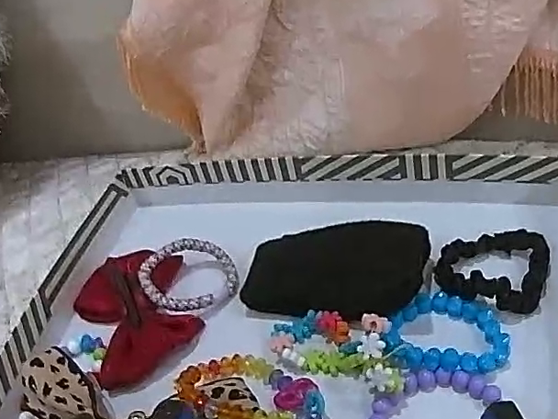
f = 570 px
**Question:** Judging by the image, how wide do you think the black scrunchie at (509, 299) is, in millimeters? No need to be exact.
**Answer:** 63 millimeters

